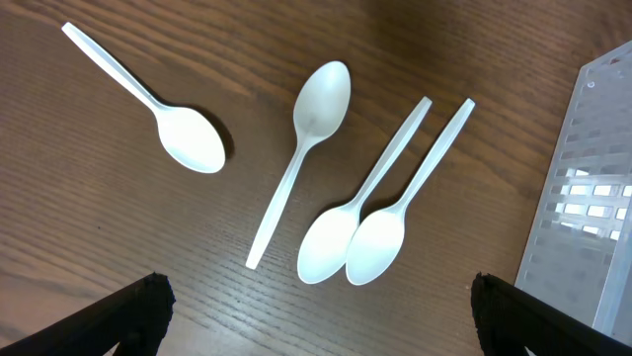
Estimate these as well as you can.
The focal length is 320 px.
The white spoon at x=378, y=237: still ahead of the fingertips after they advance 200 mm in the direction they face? No.
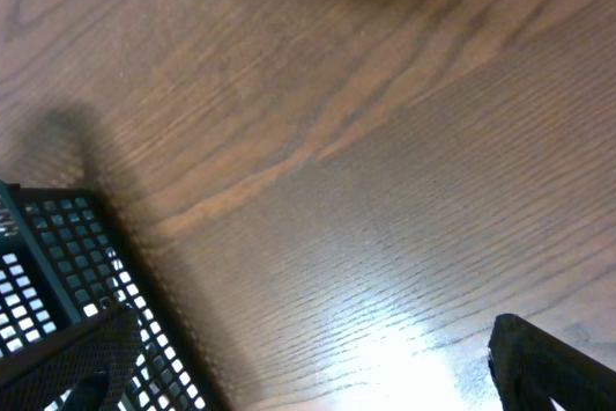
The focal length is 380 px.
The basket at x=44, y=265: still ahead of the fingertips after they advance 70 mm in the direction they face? Yes.
